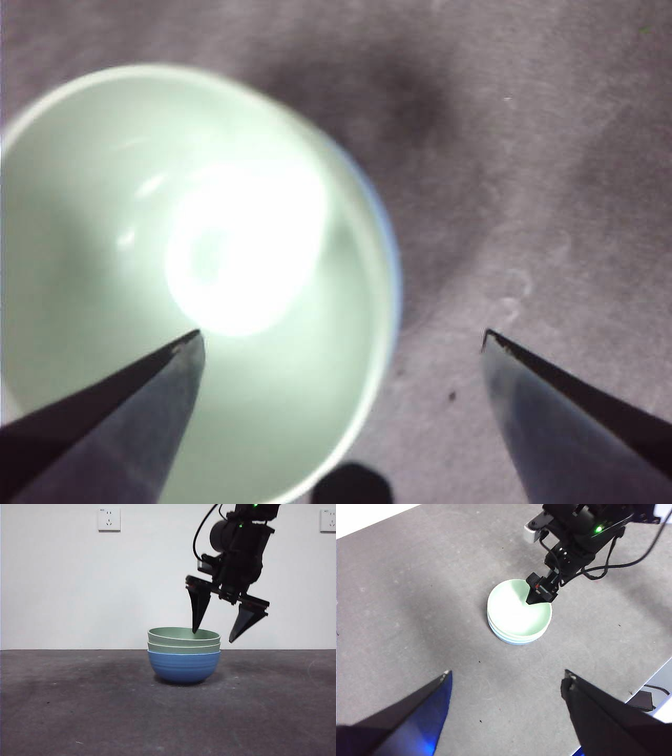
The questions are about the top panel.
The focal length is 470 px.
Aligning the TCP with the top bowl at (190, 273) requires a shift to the left.
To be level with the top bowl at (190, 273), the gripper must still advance 3.2 inches.
